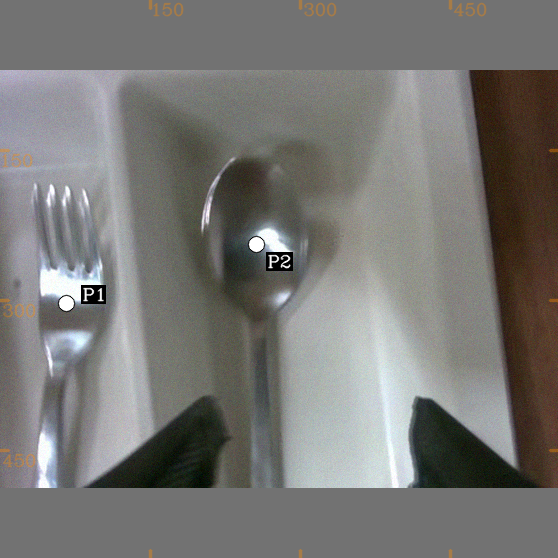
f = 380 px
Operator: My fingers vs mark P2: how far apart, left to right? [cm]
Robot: left: 2.4 centimetres
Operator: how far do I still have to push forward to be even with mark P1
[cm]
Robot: ~6.8 centimetres
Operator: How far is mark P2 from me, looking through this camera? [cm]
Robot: ~15.7 centimetres
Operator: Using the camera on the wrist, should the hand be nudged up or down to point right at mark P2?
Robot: up
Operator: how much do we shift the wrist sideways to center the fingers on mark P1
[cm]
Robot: left: 10.6 centimetres
